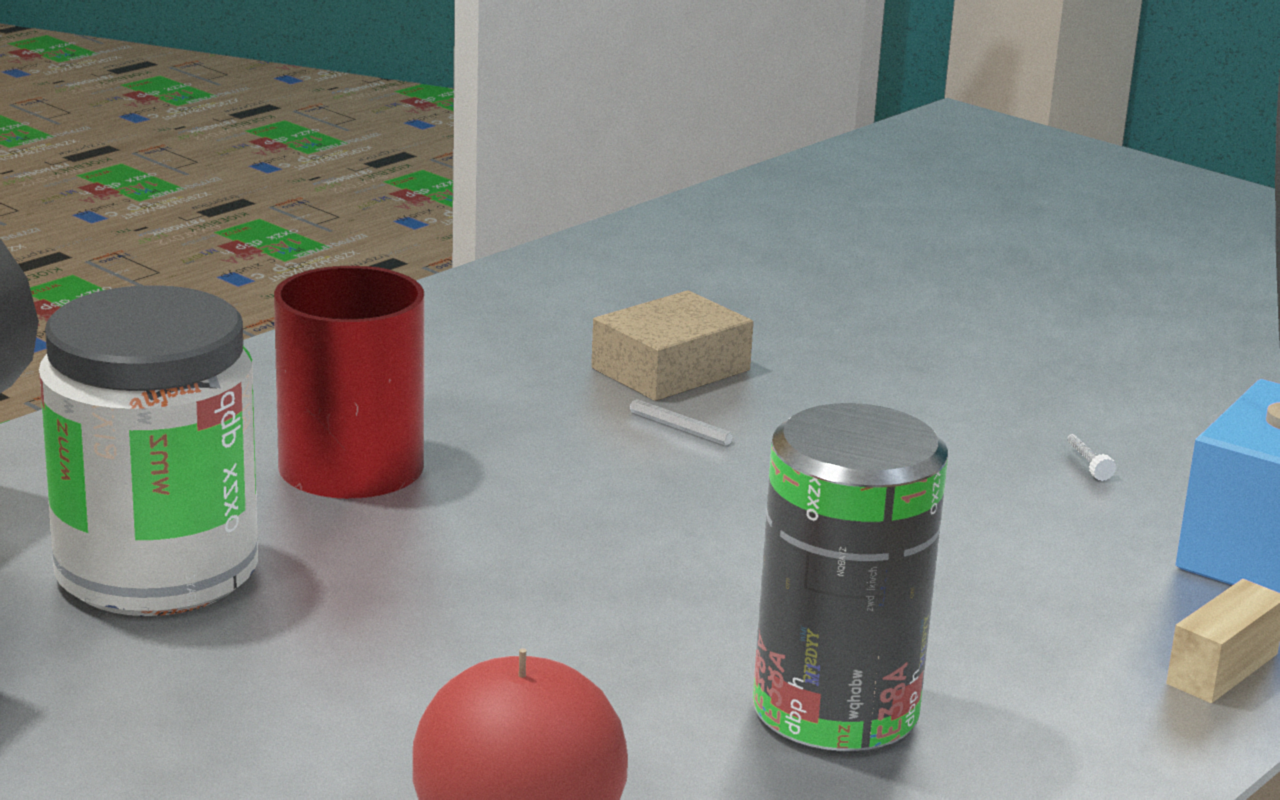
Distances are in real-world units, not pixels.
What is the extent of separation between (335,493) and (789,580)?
11.02 inches

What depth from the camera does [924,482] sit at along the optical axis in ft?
2.775

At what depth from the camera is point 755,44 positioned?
297.9 cm

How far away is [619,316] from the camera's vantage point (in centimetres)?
120.1

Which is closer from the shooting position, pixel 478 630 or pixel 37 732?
pixel 37 732

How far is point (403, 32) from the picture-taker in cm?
474.6

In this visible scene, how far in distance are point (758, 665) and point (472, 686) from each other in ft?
0.481

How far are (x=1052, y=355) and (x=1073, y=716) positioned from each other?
14.48 inches

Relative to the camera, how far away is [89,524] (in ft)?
3.089

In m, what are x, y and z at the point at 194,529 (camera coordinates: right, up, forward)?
(-0.182, -0.053, 0.946)

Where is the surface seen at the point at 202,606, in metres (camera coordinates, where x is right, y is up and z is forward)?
(-0.183, -0.087, 0.969)

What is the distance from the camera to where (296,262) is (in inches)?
151.33

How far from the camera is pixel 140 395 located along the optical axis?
0.918 metres

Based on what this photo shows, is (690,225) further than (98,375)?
Yes

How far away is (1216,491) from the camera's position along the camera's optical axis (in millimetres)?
1013

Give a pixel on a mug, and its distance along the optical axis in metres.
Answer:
(350, 380), 1.041 metres

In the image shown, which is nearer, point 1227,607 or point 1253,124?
point 1227,607

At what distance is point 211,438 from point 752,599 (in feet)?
0.789
